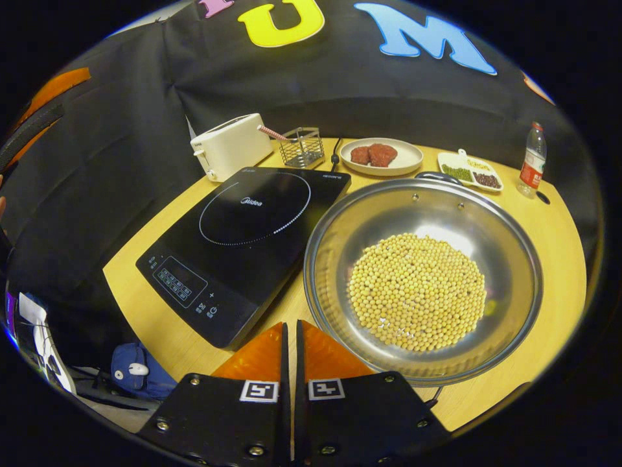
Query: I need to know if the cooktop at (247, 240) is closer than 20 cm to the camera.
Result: nope
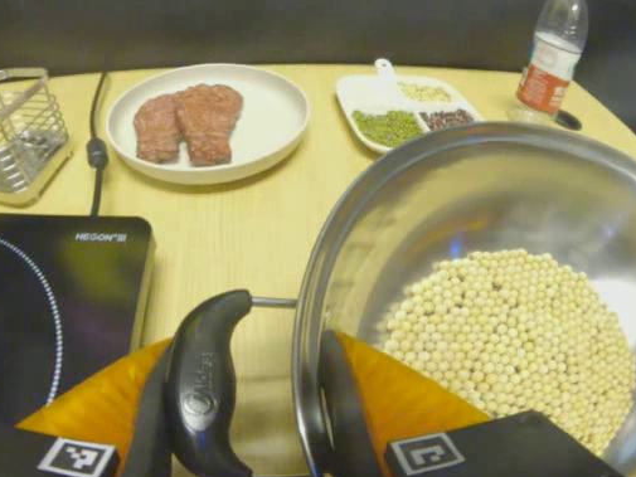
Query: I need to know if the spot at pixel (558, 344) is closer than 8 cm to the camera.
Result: nope
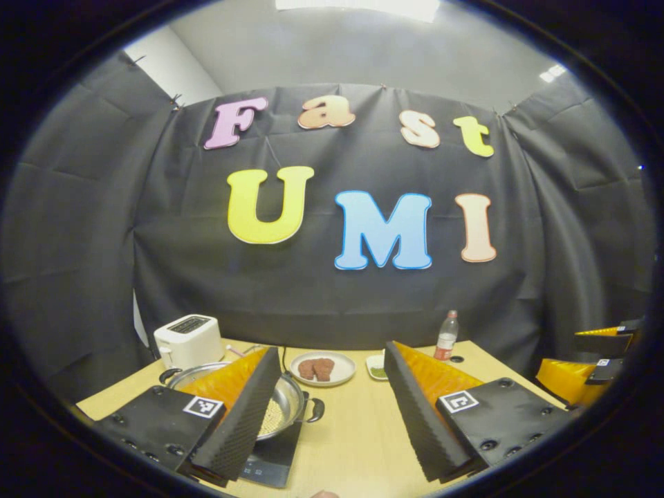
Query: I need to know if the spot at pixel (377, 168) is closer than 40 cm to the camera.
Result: nope
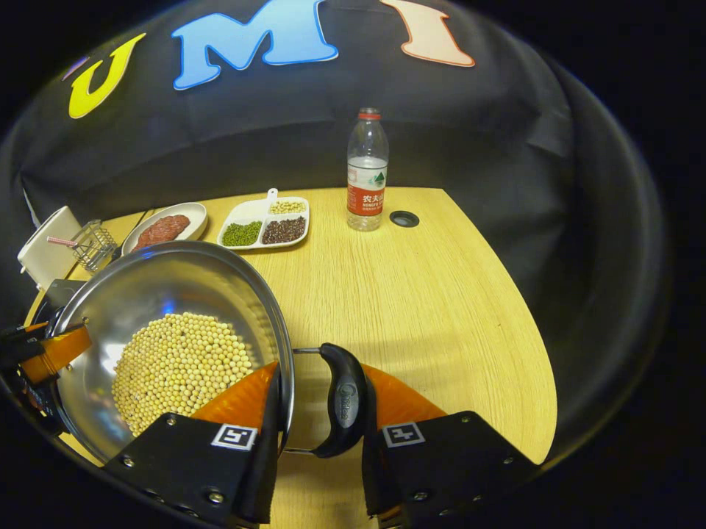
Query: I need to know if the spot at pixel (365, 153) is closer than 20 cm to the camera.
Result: nope
